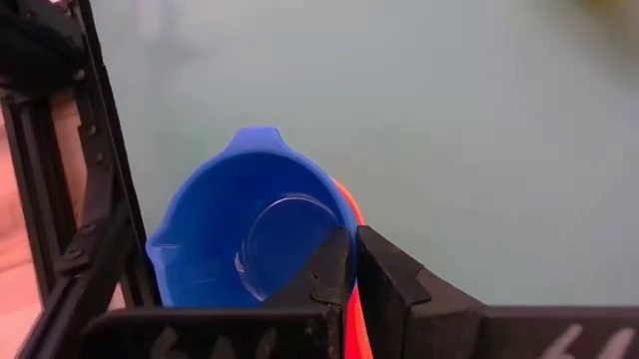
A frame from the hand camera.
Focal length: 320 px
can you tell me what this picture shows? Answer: a black gripper is holding the rim of a blue cup, with something orange-red behind it and a blurry pale grey-green surface in the background.
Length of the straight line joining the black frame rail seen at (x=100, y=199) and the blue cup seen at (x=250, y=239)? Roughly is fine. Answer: 139 mm
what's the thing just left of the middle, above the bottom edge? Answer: a blue plastic cup
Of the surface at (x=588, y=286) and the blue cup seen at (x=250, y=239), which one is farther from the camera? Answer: the surface at (x=588, y=286)
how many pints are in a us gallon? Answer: 8 pints
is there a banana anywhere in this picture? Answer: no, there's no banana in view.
